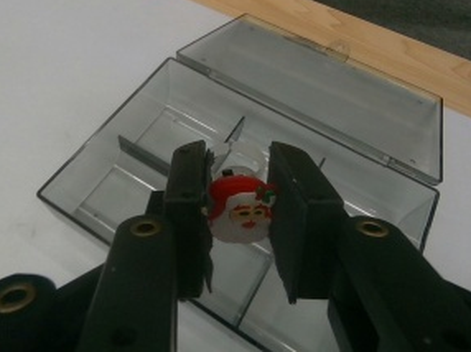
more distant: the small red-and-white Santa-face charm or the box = box
